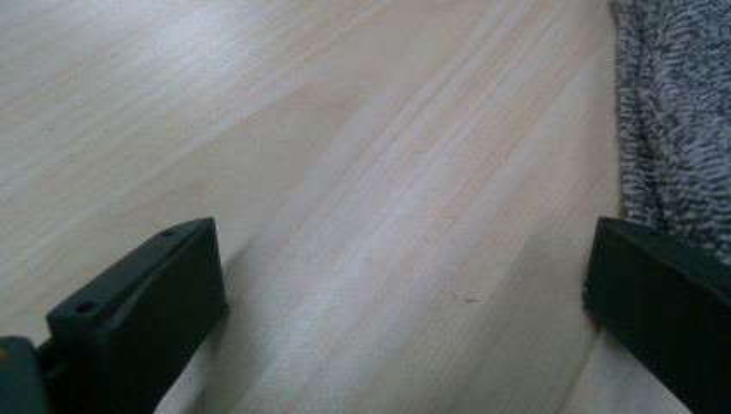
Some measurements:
I'm wondering how far the point at (371, 56) is from the point at (600, 154). In cm, please. -> 8.4
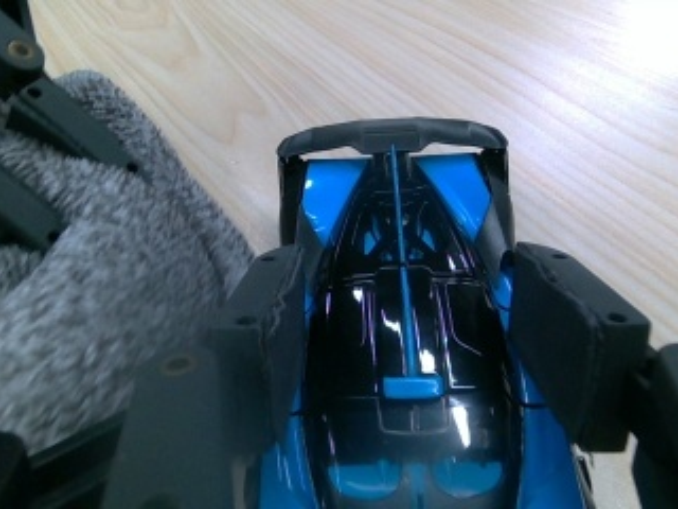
I'm wondering how far the point at (134, 259) is from the point at (651, 115). In cm, please. -> 20.1
